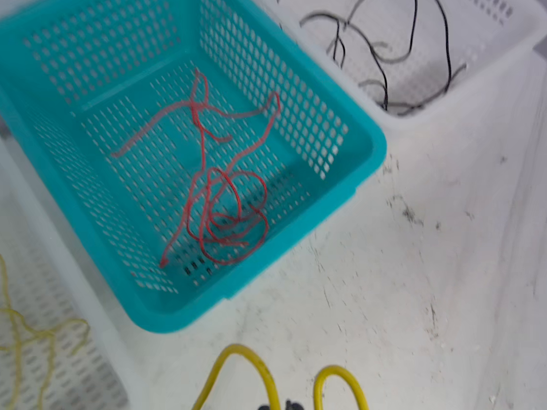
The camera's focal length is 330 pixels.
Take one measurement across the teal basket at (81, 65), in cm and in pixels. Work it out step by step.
Actual size ≈ 26.0 cm
Opposite edges: (53, 197), (294, 43)
Size in the image = √((294 − 53)² + (197 − 43)²) = 286 px
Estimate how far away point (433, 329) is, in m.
0.352
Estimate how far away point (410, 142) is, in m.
0.431
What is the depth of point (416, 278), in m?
0.370
